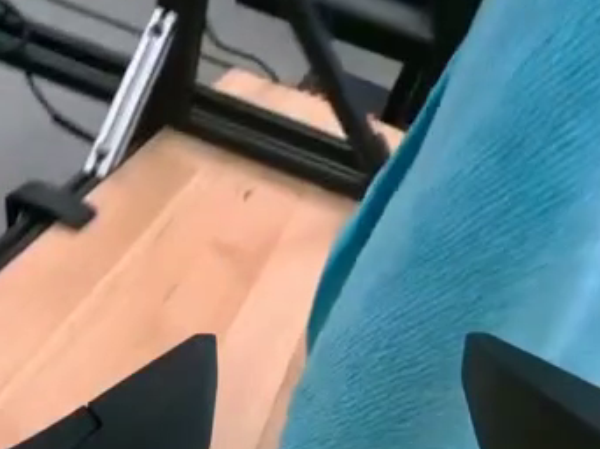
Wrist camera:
Question: Estimate the distance between the camera and the towel near (564, 202). (Unit: centimeters) Digits only.
Answer: 12.6

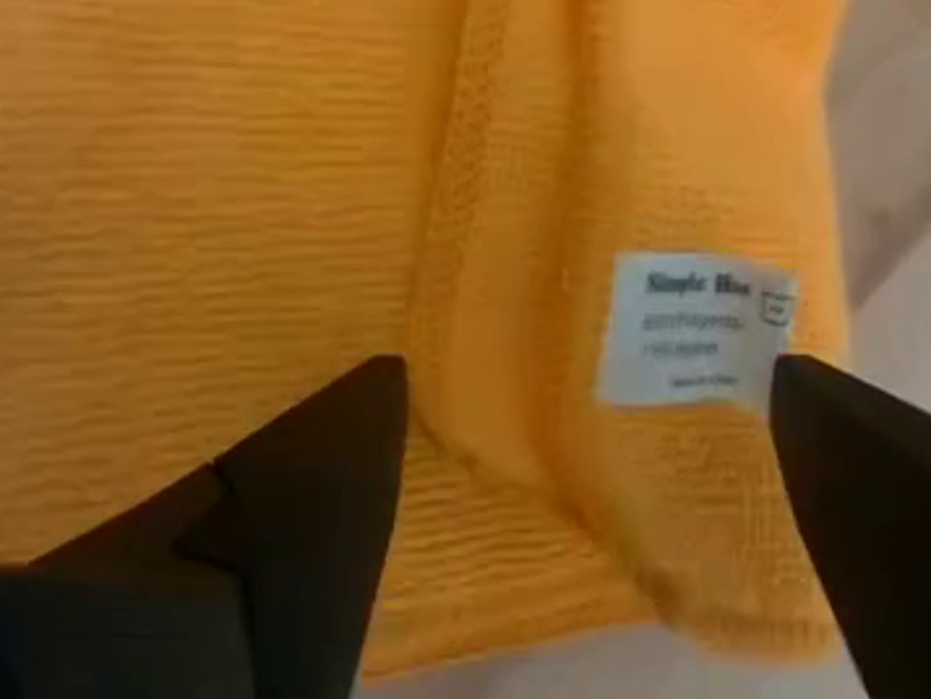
Question: Estimate the distance between the camera and the white label near (700, 332). (Unit: centimeters) Digits only.
Answer: 11.7

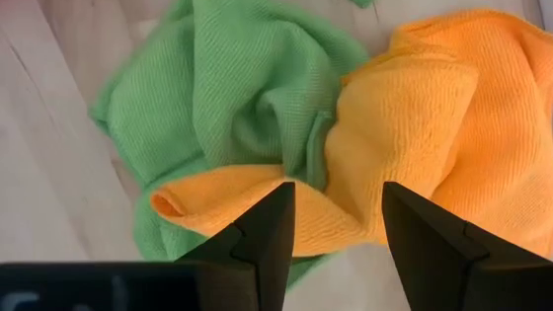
Question: Estimate the distance between the camera and the green towel near (227, 88). (Unit: centimeters) Digits only.
Answer: 17.6

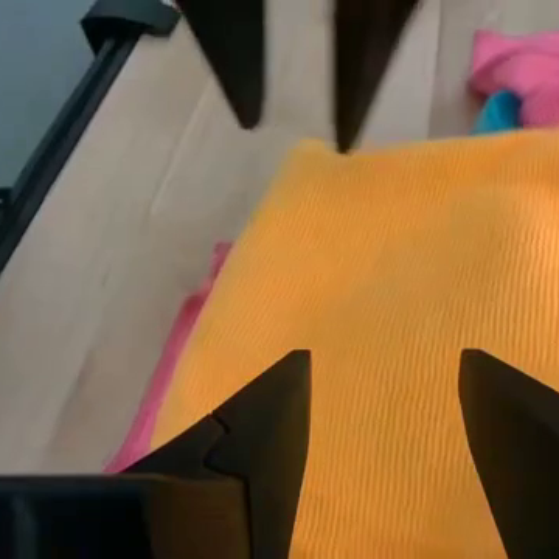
Question: Estimate the distance between the camera and the cloth near (443, 295). (Unit: centimeters) Digits only.
Answer: 17.6

